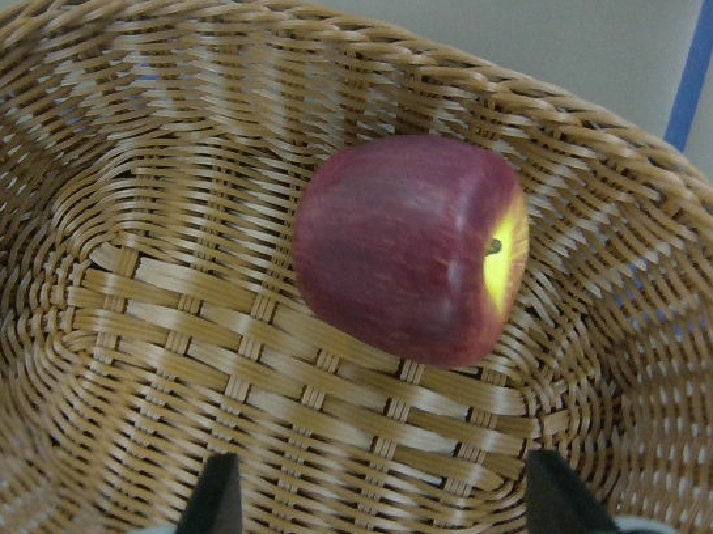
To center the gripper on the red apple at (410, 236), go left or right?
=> Right
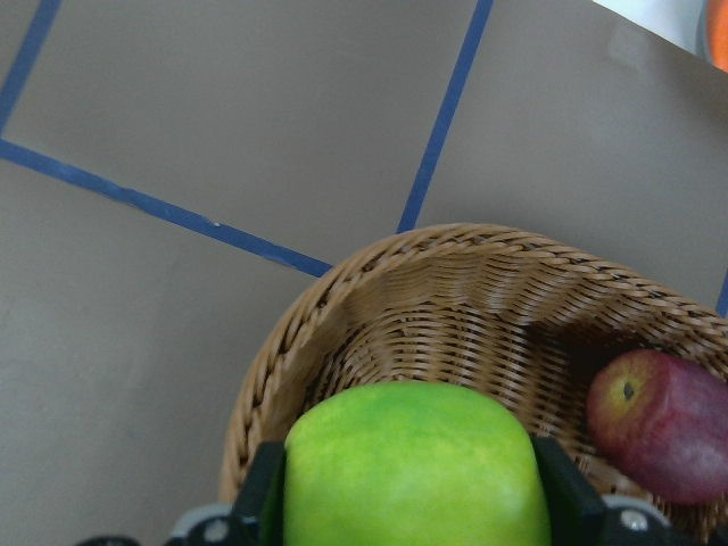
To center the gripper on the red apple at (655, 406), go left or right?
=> Right
